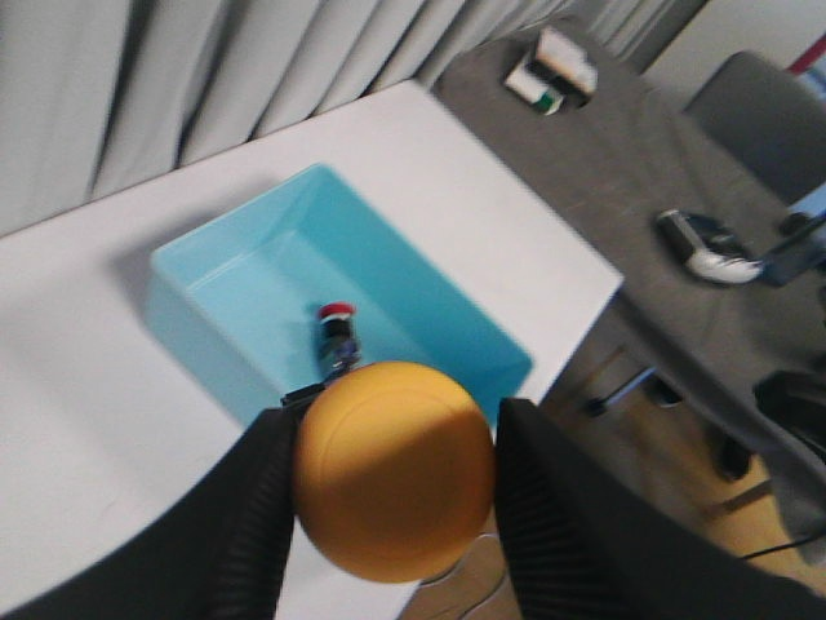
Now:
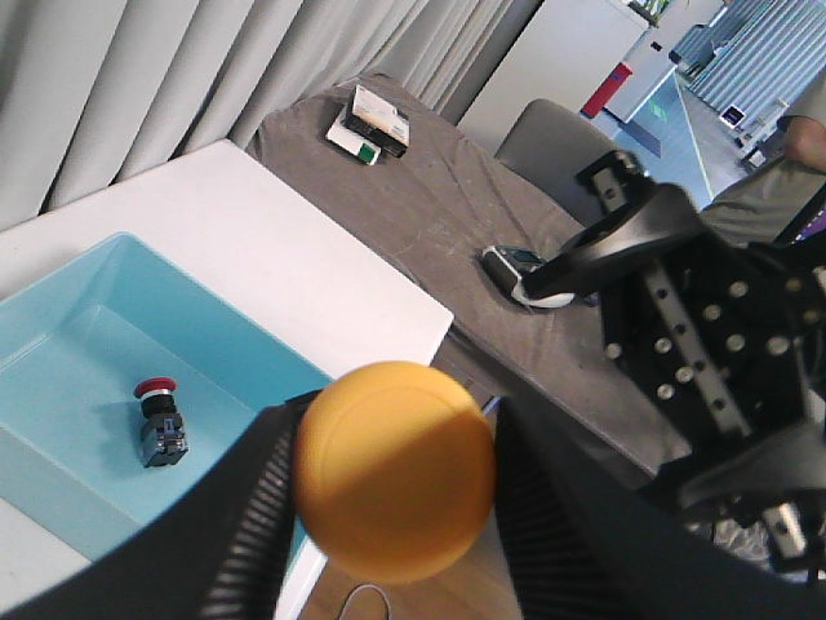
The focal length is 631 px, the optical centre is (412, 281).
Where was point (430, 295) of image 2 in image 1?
[599, 255]
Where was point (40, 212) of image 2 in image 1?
[248, 139]
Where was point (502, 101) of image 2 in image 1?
[697, 51]
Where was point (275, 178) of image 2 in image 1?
[454, 122]
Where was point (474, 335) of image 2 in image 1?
[641, 302]
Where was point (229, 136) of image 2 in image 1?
[415, 76]
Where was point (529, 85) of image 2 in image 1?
[731, 36]
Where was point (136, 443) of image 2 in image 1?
[316, 361]
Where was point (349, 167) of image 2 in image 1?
[527, 115]
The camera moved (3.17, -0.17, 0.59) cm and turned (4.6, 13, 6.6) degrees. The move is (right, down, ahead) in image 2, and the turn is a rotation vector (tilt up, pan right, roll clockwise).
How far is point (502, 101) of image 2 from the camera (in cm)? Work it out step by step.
In image 1: (697, 51)
Lens distortion: small
Corrected for the turn = (697, 51) rotated by (-4.6, -13, -6.6) degrees = (511, 100)
Parallax in x = 511 - 502 = 9 px, too small to triangulate
Depth ≈ 262.6 cm
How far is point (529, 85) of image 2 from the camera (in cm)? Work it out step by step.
In image 1: (731, 36)
Lens distortion: small
Corrected for the turn = (731, 36) rotated by (-4.6, -13, -6.6) degrees = (538, 85)
Parallax in x = 538 - 529 = 9 px, too small to triangulate
Depth ≈ 258.7 cm
